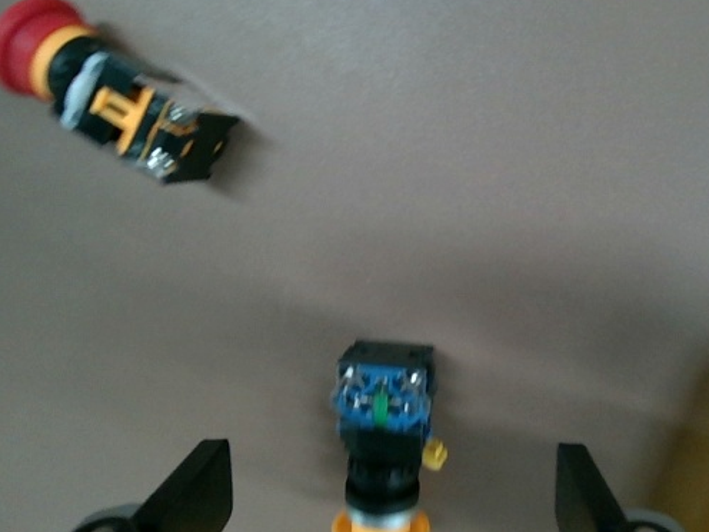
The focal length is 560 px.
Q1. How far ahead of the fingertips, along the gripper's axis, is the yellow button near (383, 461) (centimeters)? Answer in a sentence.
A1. The axial distance from the jaws to the yellow button near (383, 461) is 3.5 cm.

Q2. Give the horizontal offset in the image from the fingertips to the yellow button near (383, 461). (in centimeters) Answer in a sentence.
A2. Taken left-right from the claw, the yellow button near (383, 461) is located 0.8 cm left.

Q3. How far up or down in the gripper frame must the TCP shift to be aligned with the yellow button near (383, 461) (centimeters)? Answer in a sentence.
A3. In the wrist camera image, the vertical offset of the yellow button near (383, 461) from the gripper's pointing line is 1.9 cm down.

